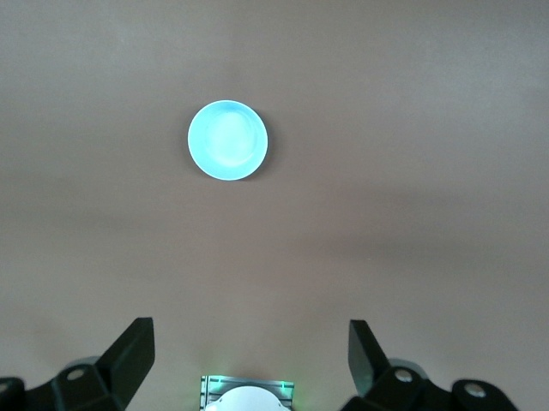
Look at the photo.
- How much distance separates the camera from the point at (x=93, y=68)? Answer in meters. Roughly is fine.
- Roughly 0.51 m.
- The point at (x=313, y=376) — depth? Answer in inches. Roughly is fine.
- It's roughly 27 in from the lens.
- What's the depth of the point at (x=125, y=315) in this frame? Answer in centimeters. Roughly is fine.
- 64 cm from the camera.
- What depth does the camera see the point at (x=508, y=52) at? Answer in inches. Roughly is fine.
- The camera is 20 in from the point at (x=508, y=52).
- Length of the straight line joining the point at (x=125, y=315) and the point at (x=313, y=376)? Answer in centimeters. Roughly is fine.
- Best guess: 40 cm.
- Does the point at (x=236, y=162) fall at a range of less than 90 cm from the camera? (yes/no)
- Yes.
